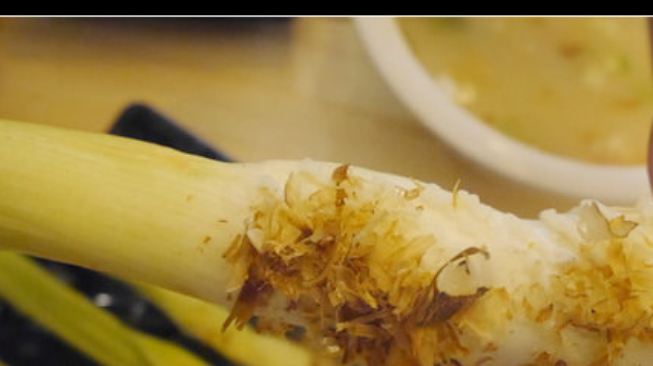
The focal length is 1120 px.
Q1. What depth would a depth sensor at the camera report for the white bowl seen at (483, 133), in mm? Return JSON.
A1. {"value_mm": 282}

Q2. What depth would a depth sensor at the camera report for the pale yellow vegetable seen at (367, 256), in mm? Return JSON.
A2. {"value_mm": 190}

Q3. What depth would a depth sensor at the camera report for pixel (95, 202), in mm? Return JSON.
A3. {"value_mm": 194}

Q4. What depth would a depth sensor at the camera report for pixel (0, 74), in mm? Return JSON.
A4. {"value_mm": 317}

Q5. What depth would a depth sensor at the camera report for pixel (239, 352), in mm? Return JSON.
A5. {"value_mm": 291}

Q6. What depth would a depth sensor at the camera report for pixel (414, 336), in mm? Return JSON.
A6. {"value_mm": 190}

